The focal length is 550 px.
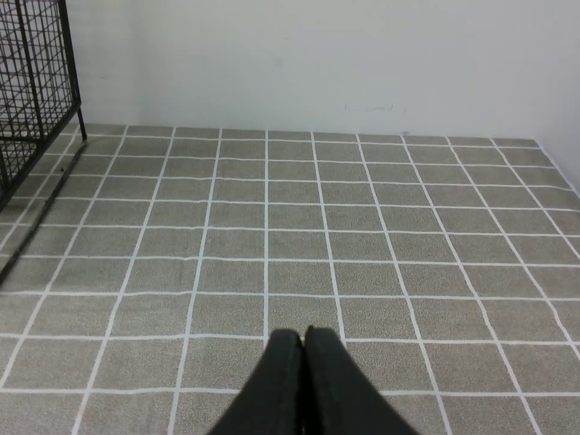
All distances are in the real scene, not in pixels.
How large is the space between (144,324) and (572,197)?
38.7cm

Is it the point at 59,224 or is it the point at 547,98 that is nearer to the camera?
the point at 59,224

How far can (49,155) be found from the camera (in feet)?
1.724

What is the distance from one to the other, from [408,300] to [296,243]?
0.320 ft

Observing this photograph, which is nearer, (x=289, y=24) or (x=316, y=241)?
(x=316, y=241)

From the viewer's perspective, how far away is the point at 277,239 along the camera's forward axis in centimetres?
42.7

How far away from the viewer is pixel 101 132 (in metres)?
0.574

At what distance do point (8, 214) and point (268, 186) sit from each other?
21.5 centimetres

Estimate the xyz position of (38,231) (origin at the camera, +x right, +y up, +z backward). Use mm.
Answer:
(-195, -11, -424)

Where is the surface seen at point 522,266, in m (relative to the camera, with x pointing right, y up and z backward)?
(0.173, -0.036, -0.410)

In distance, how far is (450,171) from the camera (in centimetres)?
53.1

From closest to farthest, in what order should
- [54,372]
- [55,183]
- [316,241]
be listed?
[54,372] → [316,241] → [55,183]

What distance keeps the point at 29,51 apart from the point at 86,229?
0.191 metres

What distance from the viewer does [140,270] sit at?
0.389 meters

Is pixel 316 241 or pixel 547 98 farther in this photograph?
pixel 547 98

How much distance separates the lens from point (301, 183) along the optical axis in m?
0.503

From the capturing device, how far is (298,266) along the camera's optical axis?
0.400m

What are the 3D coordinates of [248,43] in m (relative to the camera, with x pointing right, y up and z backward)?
(-0.041, 0.171, -0.543)

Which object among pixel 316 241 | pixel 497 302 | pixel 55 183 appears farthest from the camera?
pixel 55 183

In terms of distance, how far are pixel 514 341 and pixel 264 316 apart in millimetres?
158

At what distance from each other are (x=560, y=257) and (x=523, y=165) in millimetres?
152

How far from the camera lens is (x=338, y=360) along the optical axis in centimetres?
9.7

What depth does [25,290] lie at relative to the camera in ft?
1.204
